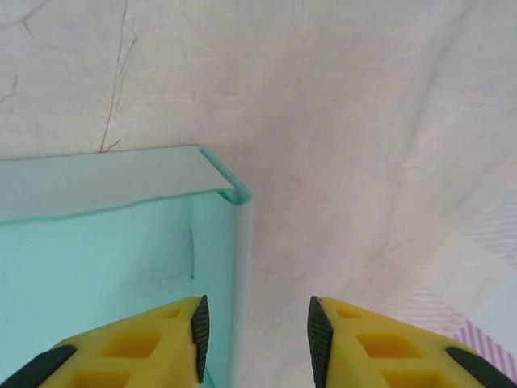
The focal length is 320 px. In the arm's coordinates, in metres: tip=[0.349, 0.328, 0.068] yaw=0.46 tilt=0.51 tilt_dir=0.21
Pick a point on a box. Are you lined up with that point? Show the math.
Box: pixel (106, 267)
Where the gripper would land: (210, 238)
Gap right in the picture ≈ -0.039 m
Gap up in the picture ≈ -0.012 m
Picture right, in the arm's axes = (cos(yaw), sin(yaw)) = (cos(0.46), sin(0.46)) = (0.896, 0.444)
Picture up, in the arm's axes = (-sin(yaw), cos(yaw)) = (-0.444, 0.896)
Move = gap right × picture right + gap up × picture up = -0.039 × (0.896, 0.444) + (-0.012) × (-0.444, 0.896) = (-0.030, -0.028) m
Goal = tip + move = (0.349, 0.328) + (-0.030, -0.028) = (0.319, 0.300) m
Length of the move = √((-0.030)² + (-0.028)²) = 0.041 m
Lined up (within 0.02 m)? 0.041 ≥ 0.02, so no
